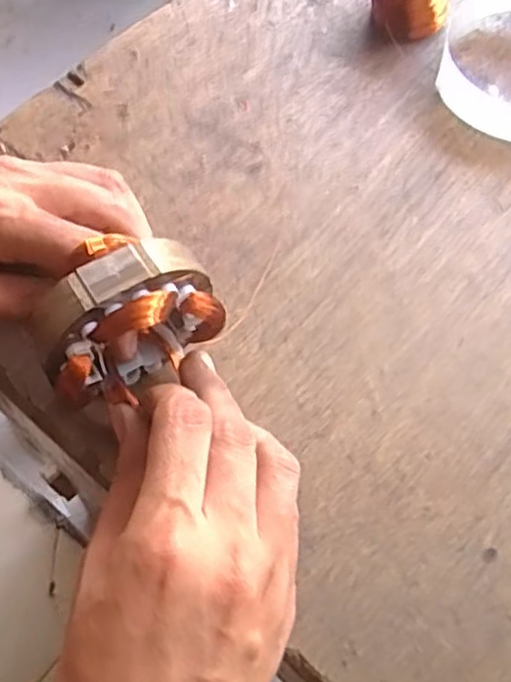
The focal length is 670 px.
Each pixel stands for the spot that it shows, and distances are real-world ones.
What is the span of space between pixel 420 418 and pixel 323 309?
6.7cm

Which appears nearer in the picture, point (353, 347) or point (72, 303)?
point (72, 303)

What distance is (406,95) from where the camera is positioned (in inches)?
15.05

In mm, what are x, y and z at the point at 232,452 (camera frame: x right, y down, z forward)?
(-8, 40, 238)

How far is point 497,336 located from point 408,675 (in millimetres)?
156

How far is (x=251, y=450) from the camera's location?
0.800ft

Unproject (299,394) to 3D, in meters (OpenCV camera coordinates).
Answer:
(0.019, 0.024, 0.304)

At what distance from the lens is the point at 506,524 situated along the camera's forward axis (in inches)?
11.31

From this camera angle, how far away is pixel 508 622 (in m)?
0.270

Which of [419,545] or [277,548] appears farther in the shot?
[419,545]

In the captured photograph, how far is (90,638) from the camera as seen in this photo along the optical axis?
0.692ft

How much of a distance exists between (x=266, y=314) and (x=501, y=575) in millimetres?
149

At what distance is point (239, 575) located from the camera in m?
0.212

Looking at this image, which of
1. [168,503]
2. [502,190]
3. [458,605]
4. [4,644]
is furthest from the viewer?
[4,644]

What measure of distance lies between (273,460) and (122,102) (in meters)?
0.225

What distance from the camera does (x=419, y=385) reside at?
311mm

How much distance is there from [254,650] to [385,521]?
0.285 feet

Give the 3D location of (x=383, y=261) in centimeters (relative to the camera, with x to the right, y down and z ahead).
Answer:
(6.4, -4.0, 33.7)

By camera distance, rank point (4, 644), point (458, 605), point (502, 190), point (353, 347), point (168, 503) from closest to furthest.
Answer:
point (168, 503) → point (458, 605) → point (353, 347) → point (502, 190) → point (4, 644)

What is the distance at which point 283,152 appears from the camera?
0.360m

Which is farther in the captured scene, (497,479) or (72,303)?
(497,479)

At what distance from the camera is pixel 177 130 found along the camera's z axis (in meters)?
0.361

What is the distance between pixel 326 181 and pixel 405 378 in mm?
114
